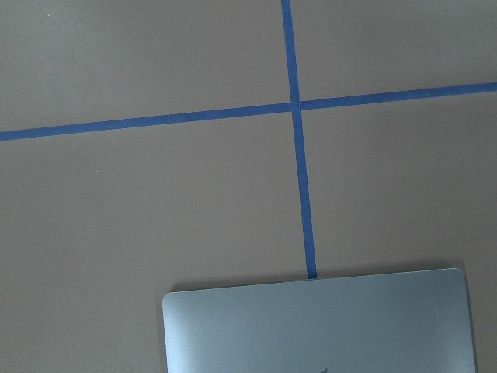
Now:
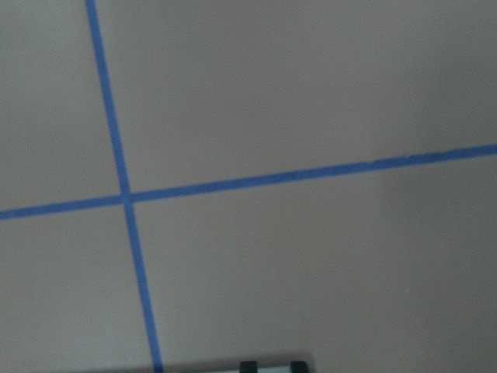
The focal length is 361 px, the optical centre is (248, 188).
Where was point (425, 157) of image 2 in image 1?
out of view
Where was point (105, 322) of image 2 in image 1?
[262, 227]
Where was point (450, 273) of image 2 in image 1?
out of view
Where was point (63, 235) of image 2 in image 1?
[228, 139]
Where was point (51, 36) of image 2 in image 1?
out of view
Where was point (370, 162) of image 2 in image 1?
out of view
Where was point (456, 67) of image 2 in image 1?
out of view
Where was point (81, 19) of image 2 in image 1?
out of view
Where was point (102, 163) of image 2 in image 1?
[275, 73]
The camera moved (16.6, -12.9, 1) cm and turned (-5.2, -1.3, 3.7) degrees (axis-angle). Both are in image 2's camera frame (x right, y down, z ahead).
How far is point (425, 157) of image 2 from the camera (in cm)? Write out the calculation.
In image 1: out of view, so can't triangulate
Depth ~ 31.8 cm
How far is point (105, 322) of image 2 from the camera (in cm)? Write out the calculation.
In image 1: (262, 227)
Lens distortion: small
With the camera's turn undone = (262, 227) rotated by (5.2, 1.3, -3.7) degrees = (272, 193)
Shift in x = 272 - 105 = 167 px
Pixels from centre = 272 - 248 = 24 px
Depth = (focal length * move right - pixels from centre * move ahead) / shift = (361 * 16.6 - 24 * 1) / 167 = (5992.6 - 24) / 167 = 5968.6 / 167 = 35.7 cm
